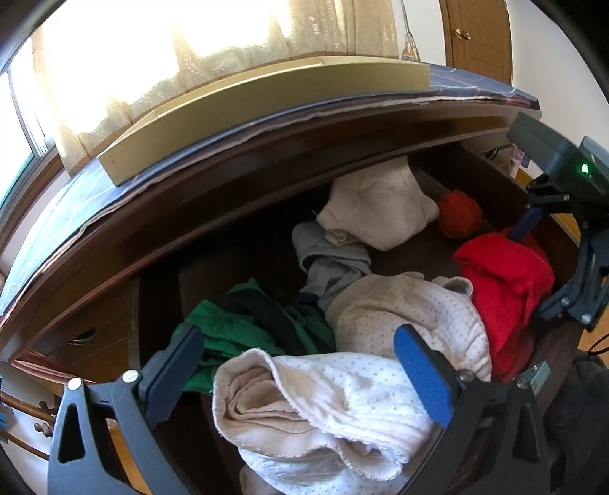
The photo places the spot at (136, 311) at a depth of 5.9 in.
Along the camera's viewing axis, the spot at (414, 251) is 9.2 in out.
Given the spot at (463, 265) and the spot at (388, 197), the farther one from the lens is the spot at (388, 197).
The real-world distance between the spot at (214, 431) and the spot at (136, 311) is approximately 4.8 in.
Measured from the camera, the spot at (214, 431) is 5.9 in away.
